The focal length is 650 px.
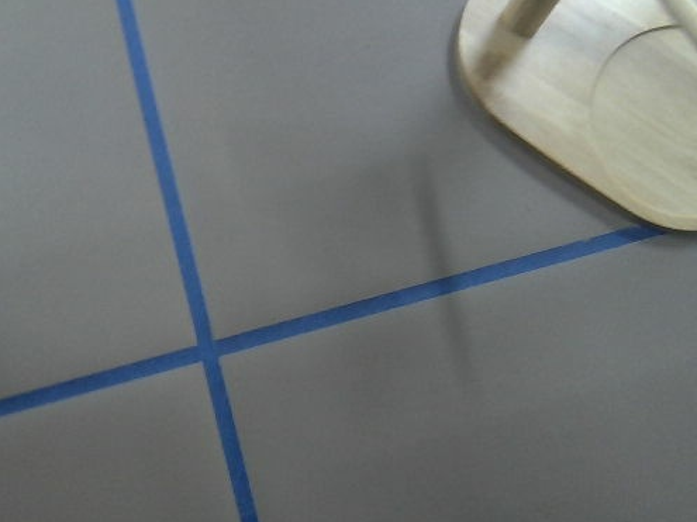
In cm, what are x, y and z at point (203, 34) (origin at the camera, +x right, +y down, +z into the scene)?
(-9.0, -14.0, 40.2)

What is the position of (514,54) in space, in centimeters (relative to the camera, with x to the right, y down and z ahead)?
(10.1, -12.6, 40.6)

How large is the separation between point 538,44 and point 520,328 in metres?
0.17

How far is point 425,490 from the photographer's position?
1.221ft

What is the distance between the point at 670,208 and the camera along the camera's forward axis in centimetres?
40.1

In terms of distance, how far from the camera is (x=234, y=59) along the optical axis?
0.40 meters

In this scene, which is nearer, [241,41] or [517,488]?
[517,488]

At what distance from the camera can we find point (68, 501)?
356mm

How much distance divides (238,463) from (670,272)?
27.9cm

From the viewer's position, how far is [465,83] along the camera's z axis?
40.7 centimetres

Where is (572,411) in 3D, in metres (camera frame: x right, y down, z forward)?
(0.129, 0.087, 0.385)

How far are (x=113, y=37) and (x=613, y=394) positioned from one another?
14.49 inches

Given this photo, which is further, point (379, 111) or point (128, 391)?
point (379, 111)

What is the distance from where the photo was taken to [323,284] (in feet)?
1.26

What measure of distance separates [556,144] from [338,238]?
14.2cm

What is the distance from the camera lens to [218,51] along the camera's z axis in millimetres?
402

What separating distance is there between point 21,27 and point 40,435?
0.25 meters

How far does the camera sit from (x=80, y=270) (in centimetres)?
37.5

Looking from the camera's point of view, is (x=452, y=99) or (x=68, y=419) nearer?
(x=68, y=419)

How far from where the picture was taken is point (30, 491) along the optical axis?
35.5 cm

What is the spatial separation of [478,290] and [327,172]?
0.374 feet
